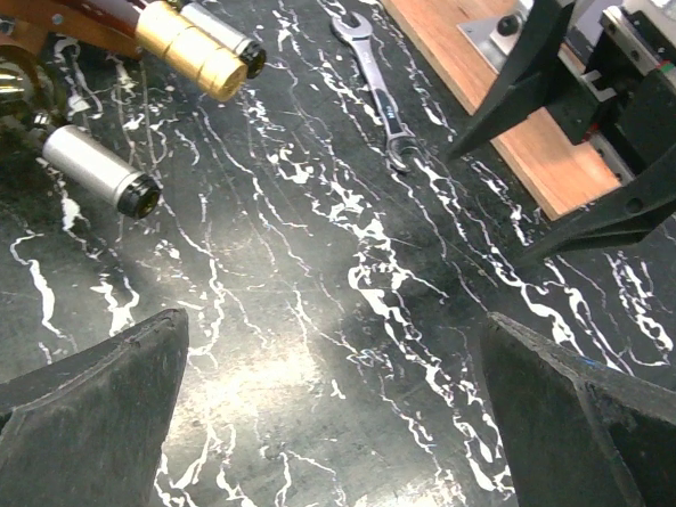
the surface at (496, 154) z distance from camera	544 millimetres
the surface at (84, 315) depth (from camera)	345 millimetres
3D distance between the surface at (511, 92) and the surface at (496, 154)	249 millimetres
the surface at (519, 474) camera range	118 millimetres
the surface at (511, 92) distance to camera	305 millimetres
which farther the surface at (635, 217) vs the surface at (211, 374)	The surface at (211, 374)
